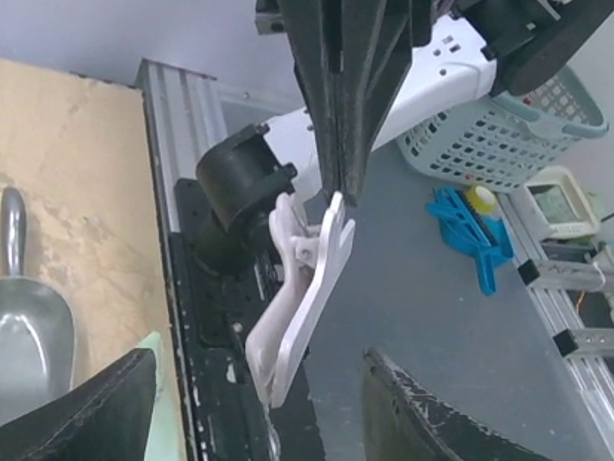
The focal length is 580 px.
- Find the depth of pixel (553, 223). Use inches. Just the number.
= 92.6
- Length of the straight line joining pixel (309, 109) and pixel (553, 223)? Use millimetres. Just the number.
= 2350
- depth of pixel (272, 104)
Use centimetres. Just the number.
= 79.8
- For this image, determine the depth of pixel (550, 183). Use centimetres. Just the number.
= 248.8
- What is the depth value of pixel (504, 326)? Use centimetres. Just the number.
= 73.9
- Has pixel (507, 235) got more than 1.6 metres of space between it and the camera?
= No
